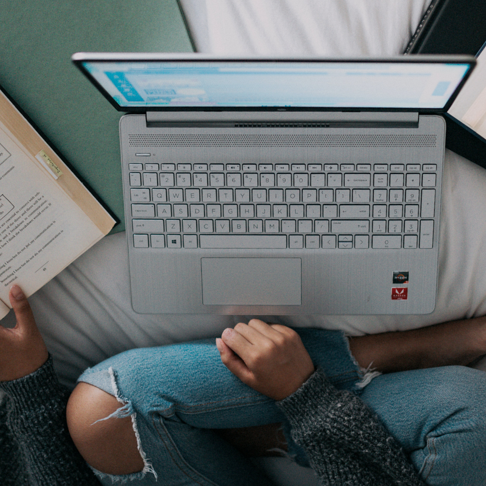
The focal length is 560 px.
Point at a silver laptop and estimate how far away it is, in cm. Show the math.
Location: (279, 181)
Endpoints: (125, 169), (440, 193)
Size in the image = √((440 − 125)² + (193 − 169)²) = 316 px
True size ≈ 35.6 cm
Distance from the camera = focal length × true size ÷ size in the image = 560 × 35.6 ÷ 316 = 63.1 cm
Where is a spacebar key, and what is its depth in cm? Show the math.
Location: (243, 241)
Endpoints: (199, 240), (285, 241)
Size in the image = √((285 − 199)² + (241 − 240)²) = 86 px
True size ≈ 9.9 cm
Distance from the camera = focal length × true size ÷ size in the image = 560 × 9.9 ÷ 86 = 64.5 cm
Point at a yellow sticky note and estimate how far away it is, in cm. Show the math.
Location: (48, 164)
Endpoints: (39, 152), (59, 176)
Size in the image = √((59 − 39)² + (176 − 152)²) = 31 px
True size ≈ 3.6 cm
Distance from the camera = focal length × true size ÷ size in the image = 560 × 3.6 ÷ 31 = 65.0 cm
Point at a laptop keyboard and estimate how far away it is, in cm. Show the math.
Location: (282, 205)
Endpoints: (131, 205), (434, 205)
Size in the image = 434 − 131 = 303 px
True size ≈ 34.4 cm
Distance from the camera = focal length × true size ÷ size in the image = 560 × 34.4 ÷ 303 = 63.6 cm
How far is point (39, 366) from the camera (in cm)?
67.8
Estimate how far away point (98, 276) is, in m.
0.69
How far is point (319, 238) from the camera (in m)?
0.64
